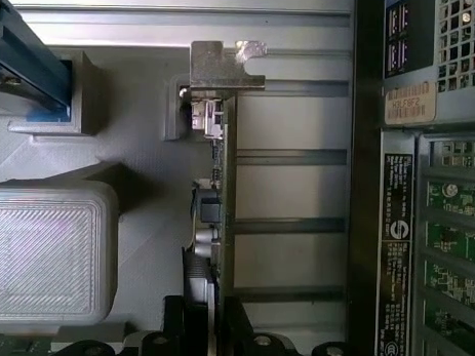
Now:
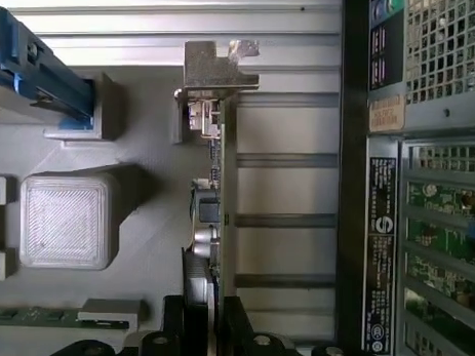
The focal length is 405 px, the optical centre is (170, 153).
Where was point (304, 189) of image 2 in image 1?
[309, 190]
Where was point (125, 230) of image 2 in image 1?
hidden
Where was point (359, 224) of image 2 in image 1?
[373, 229]
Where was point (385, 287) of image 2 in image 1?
[400, 300]
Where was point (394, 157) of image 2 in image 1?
[411, 153]
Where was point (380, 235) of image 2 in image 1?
[394, 241]
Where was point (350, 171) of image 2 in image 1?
[363, 170]
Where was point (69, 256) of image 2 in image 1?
[49, 306]
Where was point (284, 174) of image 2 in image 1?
[287, 173]
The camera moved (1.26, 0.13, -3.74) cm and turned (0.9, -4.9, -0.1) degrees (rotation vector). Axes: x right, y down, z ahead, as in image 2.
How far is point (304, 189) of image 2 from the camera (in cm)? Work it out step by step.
Same point in image 1: (309, 190)
Lens distortion: small
With the camera's turn undone = (309, 190) rotated by (-0.9, 4.9, 0.1) degrees = (349, 198)
Disparity in x = 349 - 304 = 45 px
Pixels from centre = 349 - 170 = 179 px
Depth = (focal length * move right - pixels from centre * move ahead) / disparity = (405 * 1.26 - 179 * (-3.74)) / 45 = (510.3 - (-669.46)) / 45 = 1179.76 / 45 = 26.2 cm
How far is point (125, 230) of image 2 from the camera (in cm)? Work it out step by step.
Same point in image 1: hidden, so can't triangulate
Depth ≈ 26.0 cm
